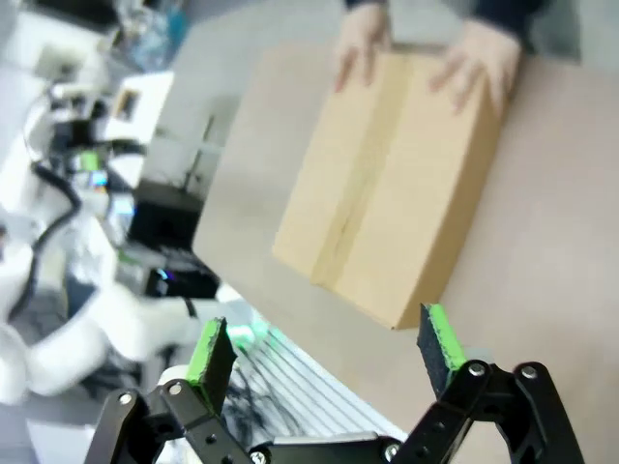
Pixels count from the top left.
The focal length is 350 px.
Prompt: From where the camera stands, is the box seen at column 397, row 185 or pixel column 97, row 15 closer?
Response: the box seen at column 397, row 185

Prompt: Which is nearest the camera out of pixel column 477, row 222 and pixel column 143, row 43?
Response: pixel column 477, row 222

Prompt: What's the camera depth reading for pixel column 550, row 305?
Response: ~37.0 cm

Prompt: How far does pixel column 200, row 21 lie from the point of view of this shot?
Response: ~322.9 cm

